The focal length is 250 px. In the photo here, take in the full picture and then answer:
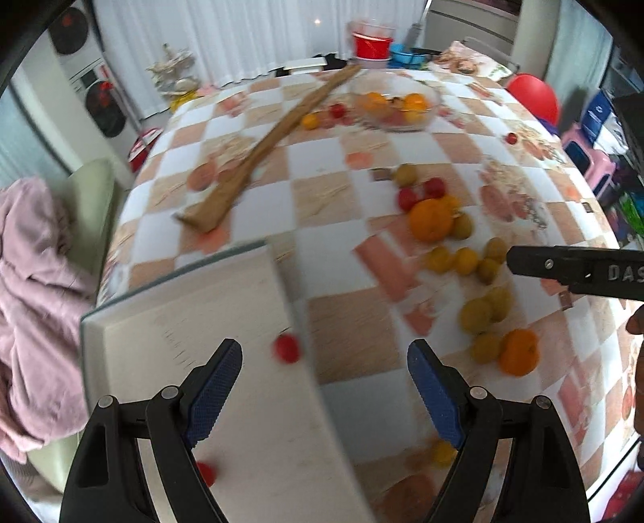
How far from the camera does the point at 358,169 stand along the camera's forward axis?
0.249 m

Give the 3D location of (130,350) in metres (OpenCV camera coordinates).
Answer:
(-0.183, 0.071, 0.174)

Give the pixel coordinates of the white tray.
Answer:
[193,322]

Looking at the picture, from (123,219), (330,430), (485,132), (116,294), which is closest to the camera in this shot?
(330,430)

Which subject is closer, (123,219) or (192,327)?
(192,327)

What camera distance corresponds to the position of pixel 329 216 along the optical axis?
0.225 meters

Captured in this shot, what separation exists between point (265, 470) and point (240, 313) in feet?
0.411

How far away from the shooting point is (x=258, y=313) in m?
0.186

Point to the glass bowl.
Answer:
[395,105]

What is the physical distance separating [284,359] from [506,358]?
0.168 m

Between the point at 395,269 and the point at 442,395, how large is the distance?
0.137 metres

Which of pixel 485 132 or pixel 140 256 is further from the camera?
pixel 485 132

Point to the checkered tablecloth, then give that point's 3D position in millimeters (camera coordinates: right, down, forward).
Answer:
(342, 193), at (18, -81, 236)

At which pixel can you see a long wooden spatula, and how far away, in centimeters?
(262, 148), 26.5 centimeters

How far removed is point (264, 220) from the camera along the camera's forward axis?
0.229m

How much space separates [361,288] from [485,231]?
0.144 m

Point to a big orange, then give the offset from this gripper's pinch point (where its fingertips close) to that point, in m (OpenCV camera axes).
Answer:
[430, 220], offset (0.084, -0.078, 0.050)

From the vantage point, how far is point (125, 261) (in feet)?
0.711

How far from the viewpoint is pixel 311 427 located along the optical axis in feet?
0.495

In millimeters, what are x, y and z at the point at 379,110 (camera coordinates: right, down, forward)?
(65, -192, 239)

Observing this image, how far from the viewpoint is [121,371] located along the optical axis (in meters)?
0.165

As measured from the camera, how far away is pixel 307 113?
299 millimetres
